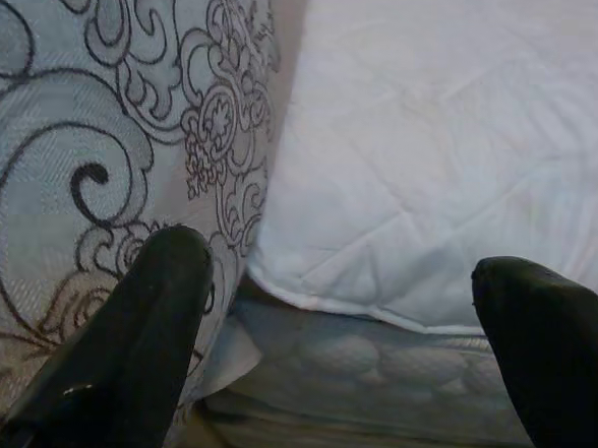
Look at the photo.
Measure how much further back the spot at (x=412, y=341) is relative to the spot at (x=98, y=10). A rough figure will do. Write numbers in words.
Eighteen centimetres
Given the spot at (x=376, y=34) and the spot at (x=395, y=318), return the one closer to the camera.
The spot at (x=395, y=318)
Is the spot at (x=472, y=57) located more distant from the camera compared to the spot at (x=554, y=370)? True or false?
True
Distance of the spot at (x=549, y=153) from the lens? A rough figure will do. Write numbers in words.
Thirty-one centimetres
